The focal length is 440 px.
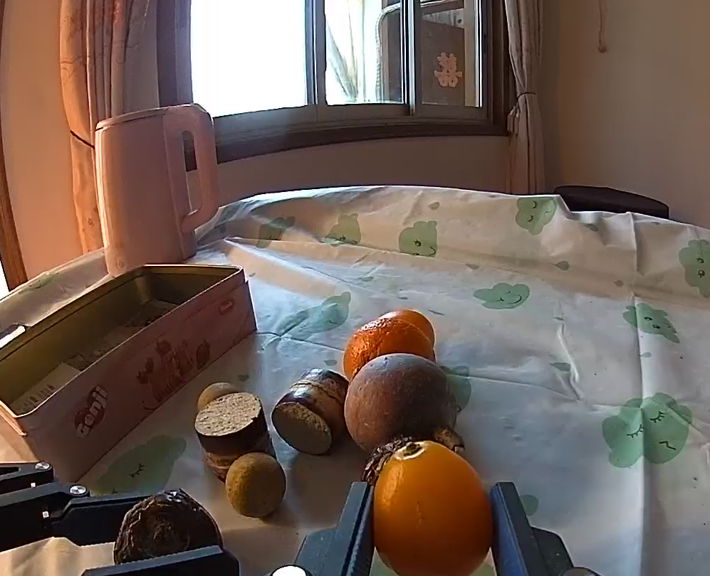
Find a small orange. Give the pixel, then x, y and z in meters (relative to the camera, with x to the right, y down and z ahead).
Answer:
[430, 513], at (0.017, 0.052, 0.091)

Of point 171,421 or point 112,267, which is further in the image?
point 112,267

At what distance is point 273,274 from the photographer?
1.437 ft

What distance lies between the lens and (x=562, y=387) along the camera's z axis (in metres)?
0.22

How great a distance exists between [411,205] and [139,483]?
391mm

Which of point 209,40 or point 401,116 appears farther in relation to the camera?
point 401,116

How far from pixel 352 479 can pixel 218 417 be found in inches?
2.62

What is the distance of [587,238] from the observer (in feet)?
1.21

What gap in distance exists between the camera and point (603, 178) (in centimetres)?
217.8

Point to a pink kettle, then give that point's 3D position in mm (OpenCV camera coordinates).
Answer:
(152, 182), at (-262, -146, 514)

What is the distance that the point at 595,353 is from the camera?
0.804ft

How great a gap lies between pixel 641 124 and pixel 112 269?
2474 millimetres

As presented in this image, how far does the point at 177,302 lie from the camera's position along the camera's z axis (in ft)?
1.26

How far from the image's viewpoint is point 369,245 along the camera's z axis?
0.48 m

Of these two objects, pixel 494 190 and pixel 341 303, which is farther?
pixel 494 190

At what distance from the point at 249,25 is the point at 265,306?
1.40 meters

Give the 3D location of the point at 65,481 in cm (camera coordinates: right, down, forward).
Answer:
(-16.4, 9.1, 18.4)

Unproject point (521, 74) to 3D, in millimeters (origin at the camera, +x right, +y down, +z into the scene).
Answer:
(824, -1208, 2056)

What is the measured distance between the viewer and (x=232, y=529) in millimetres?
155
